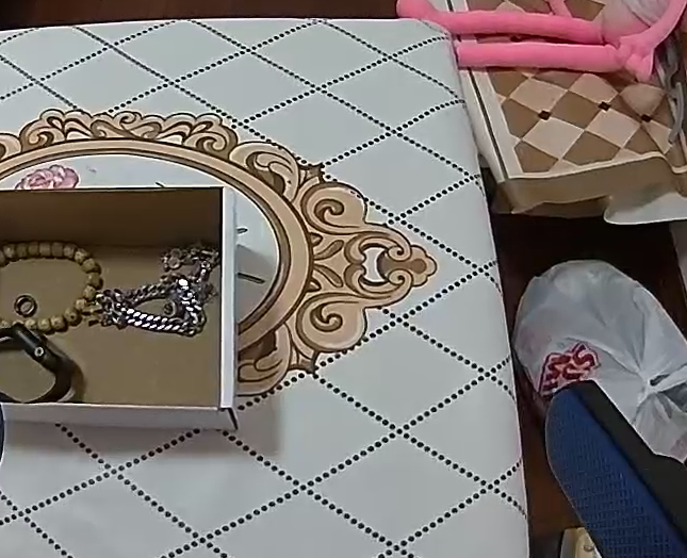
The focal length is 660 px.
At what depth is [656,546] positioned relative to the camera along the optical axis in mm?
80

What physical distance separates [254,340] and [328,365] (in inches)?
1.81

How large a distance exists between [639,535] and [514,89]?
740 mm

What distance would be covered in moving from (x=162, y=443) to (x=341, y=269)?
0.149 metres

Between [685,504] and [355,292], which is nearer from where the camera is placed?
[685,504]

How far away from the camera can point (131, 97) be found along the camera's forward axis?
0.437 m

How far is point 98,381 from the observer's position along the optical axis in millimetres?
361

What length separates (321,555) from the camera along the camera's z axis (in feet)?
1.113

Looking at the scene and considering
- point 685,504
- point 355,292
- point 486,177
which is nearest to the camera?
point 685,504

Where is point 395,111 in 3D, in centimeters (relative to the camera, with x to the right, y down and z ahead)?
(3.8, -11.7, 45.2)

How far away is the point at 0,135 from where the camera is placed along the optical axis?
0.416m

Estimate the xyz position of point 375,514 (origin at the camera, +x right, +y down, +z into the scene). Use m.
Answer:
(0.020, 0.132, 0.351)

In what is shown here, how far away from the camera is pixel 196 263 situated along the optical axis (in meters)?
0.391

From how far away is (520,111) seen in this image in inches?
29.35

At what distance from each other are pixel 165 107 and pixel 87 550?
29.7cm

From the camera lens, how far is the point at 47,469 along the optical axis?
33.9 centimetres

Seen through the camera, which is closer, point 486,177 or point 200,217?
point 200,217

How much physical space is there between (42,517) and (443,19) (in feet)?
2.282

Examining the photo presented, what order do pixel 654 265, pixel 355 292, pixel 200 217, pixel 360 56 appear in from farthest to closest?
pixel 654 265 → pixel 360 56 → pixel 355 292 → pixel 200 217

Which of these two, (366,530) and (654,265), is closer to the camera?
(366,530)

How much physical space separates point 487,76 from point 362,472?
0.562 m

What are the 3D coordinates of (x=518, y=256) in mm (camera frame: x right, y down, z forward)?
(234, -27, 860)

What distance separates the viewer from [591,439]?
10.1 cm
